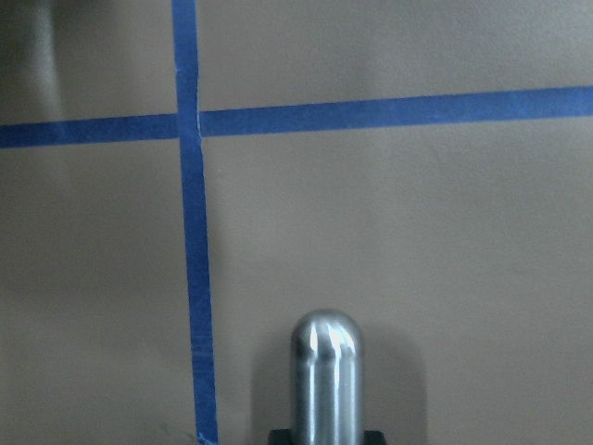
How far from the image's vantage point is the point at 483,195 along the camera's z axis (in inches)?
5.95

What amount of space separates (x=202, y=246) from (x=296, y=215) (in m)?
0.041

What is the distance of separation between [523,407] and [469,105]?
0.110 meters

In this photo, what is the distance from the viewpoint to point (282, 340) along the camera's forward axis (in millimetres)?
171

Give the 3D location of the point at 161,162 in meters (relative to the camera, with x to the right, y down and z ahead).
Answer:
(-0.054, -0.025, 0.173)

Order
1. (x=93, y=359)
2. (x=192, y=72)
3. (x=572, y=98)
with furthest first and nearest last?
(x=93, y=359)
(x=192, y=72)
(x=572, y=98)

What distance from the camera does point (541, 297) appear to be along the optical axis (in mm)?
151

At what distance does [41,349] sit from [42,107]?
0.107 m

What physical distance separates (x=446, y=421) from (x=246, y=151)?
0.417ft

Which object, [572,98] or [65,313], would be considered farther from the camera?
[65,313]

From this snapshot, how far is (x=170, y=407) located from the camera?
184 millimetres

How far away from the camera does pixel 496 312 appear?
0.154 m

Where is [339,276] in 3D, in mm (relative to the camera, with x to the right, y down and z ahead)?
(16, 20, 164)

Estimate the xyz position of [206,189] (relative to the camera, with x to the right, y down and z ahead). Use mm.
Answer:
(-36, -14, 171)

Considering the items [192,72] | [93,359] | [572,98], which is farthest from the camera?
[93,359]

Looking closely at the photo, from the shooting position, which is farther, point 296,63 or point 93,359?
point 93,359

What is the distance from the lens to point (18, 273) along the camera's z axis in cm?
19.2

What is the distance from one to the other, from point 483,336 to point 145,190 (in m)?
0.141

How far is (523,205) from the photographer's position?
5.87 inches

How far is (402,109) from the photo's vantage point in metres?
0.154

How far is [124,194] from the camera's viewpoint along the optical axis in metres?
0.178

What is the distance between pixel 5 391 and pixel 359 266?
0.176 metres

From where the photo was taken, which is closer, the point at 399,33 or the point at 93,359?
the point at 399,33
